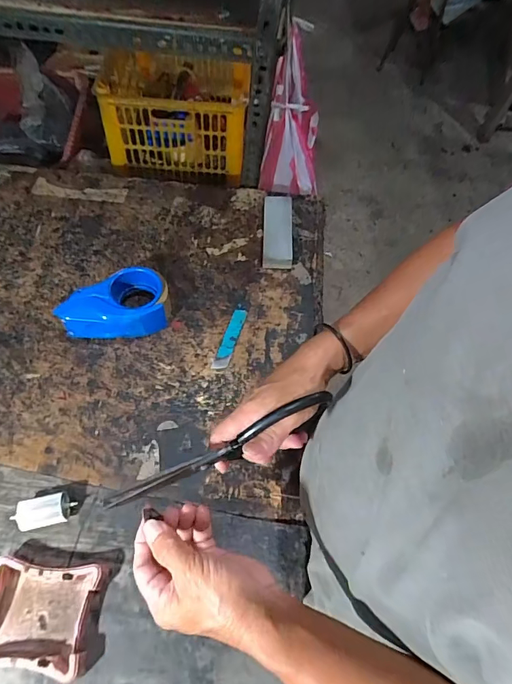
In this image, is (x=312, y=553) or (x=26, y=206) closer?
(x=312, y=553)

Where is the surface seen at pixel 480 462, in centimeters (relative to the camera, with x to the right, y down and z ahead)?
(12.0, 6.4, 22.3)

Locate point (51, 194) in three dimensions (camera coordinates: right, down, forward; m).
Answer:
(-0.382, -0.275, 0.782)

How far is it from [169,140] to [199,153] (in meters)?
0.070

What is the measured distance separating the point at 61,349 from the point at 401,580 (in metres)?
0.551

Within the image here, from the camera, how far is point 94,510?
527mm

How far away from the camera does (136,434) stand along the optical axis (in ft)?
1.905

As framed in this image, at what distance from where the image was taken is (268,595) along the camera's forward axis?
328mm

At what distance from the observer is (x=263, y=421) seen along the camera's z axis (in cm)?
36.4

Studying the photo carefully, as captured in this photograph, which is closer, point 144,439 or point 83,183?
point 144,439

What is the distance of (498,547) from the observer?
193 millimetres

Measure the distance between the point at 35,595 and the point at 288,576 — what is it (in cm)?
29.1

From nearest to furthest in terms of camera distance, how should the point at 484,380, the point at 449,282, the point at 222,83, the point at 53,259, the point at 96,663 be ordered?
the point at 484,380 < the point at 449,282 < the point at 96,663 < the point at 53,259 < the point at 222,83

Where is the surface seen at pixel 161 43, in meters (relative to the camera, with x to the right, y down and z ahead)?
(-0.139, -0.437, 0.616)

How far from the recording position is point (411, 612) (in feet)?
0.948

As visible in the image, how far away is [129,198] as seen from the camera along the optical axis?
0.790m

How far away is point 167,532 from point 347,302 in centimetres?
145.1

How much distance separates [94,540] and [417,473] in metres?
0.417

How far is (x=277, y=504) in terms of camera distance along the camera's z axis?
54.5 centimetres

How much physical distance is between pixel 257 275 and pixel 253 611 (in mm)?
518

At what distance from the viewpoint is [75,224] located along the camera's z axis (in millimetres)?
749

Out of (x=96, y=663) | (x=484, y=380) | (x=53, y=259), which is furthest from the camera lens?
(x=53, y=259)

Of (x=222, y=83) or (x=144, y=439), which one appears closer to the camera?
(x=144, y=439)
